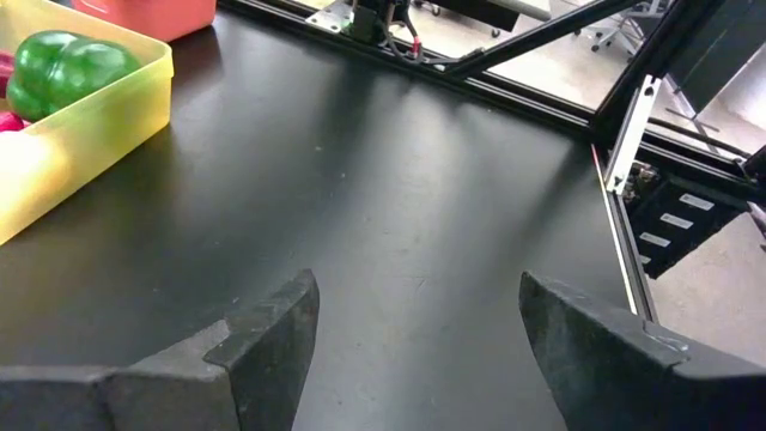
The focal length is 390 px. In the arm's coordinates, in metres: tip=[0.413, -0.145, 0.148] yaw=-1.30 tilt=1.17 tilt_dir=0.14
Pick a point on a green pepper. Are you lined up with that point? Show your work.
Green pepper: pixel (67, 65)
Going straight down, the gripper lands: below the image
Error right in the image ≈ -0.219 m
Error up in the image ≈ 0.202 m
Image right, in the arm's axes = (cos(yaw), sin(yaw)) = (cos(-1.30), sin(-1.30)) = (0.267, -0.964)
Image up, in the arm's axes = (-sin(yaw), cos(yaw)) = (0.964, 0.267)
Move = error right × image right + error up × image up = -0.219 × (0.267, -0.964) + 0.202 × (0.964, 0.267) = (0.136, 0.265) m
Goal = tip + move = (0.413, -0.145) + (0.136, 0.265) = (0.549, 0.120) m
Distance to move = √(0.136² + 0.265²) = 0.298 m
Lined up (within 0.02 m)? 0.298 ≥ 0.02, so no
